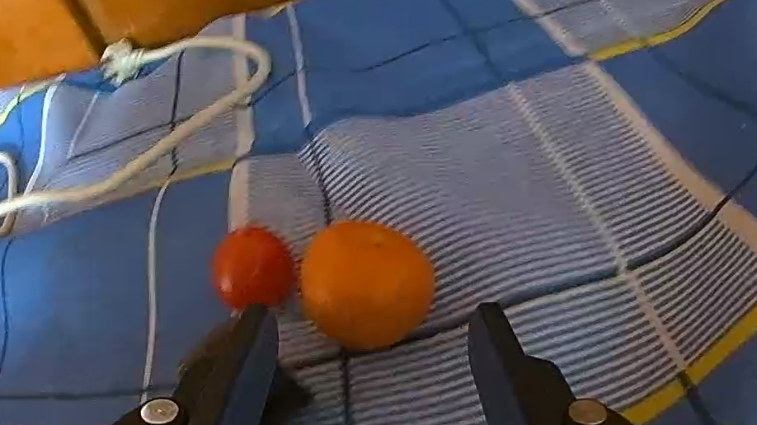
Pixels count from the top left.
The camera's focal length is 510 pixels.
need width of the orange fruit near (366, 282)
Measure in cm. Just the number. 4.0
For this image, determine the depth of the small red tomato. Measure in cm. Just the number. 16.4
